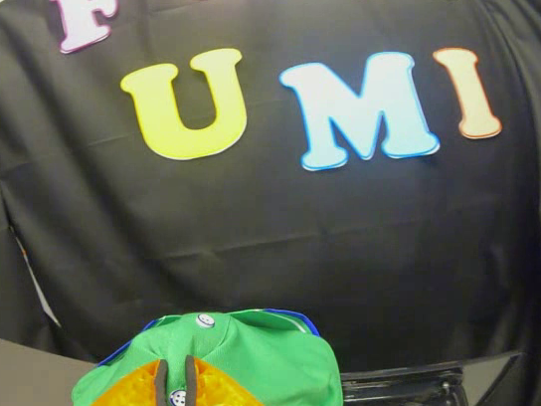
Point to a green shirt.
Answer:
(256,362)

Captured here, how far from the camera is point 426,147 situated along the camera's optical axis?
0.791 meters

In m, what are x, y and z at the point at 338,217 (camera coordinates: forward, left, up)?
(0.844, -0.180, -0.040)

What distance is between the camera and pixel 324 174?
82.4cm

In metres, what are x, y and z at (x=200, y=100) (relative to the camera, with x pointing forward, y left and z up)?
(0.800, 0.168, 0.311)

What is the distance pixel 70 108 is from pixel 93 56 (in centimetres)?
19.4

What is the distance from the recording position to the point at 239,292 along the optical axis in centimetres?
90.3

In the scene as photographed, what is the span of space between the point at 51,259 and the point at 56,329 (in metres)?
0.316

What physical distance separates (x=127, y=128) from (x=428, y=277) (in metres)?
0.977

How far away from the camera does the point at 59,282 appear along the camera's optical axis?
0.835 metres

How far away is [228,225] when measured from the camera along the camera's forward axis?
86.6 cm

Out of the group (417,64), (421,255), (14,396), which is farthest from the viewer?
(421,255)

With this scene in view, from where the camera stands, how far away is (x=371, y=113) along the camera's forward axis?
0.781 metres

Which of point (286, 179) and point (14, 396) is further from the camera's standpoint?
point (286, 179)

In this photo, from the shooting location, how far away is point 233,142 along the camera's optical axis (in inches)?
32.50

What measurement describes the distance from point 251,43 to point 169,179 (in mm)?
480

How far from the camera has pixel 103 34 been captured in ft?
2.399

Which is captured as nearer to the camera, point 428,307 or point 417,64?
point 417,64
